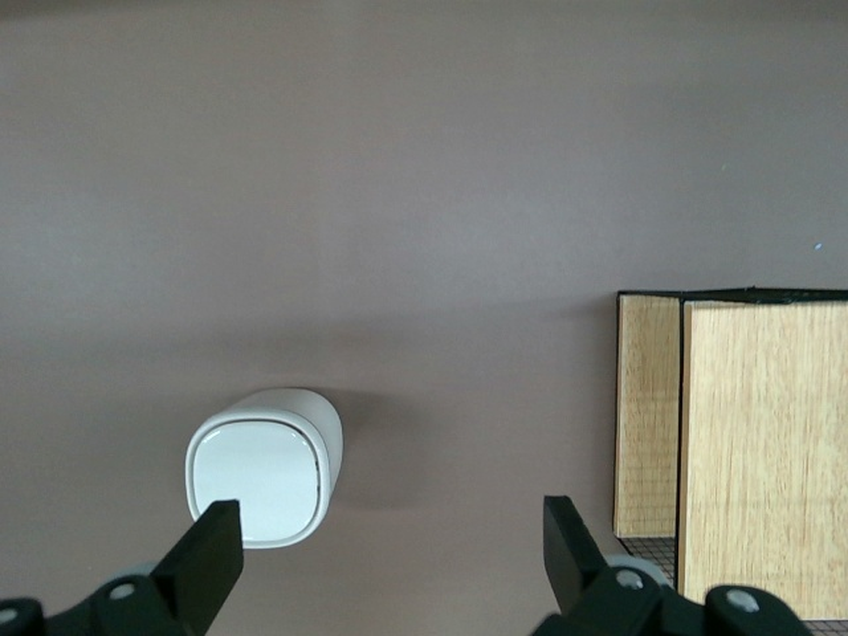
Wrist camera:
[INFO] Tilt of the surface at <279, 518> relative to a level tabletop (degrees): 2°
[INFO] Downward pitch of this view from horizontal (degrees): 85°
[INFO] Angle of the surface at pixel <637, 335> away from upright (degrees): 83°
